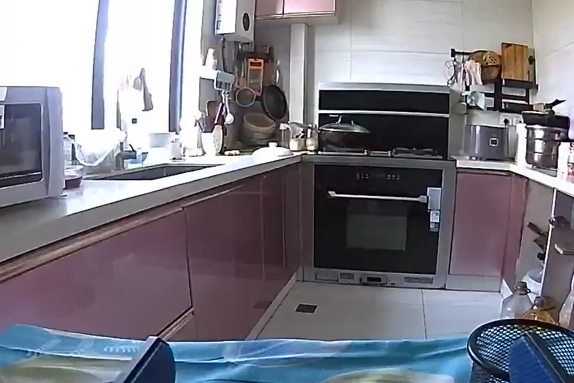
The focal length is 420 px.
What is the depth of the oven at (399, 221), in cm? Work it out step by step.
Actual size ≈ 86.0 cm
Edge pixels: (305, 216), (451, 224)
Apparent size = √((451 - 305)² + (224 - 216)²) = 146 px
Depth = focal length × actual size / apparent size = 420 × 86.0 / 146 = 247.4 cm
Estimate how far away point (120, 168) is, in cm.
145.2
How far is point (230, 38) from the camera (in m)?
2.420
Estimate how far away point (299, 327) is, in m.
1.975
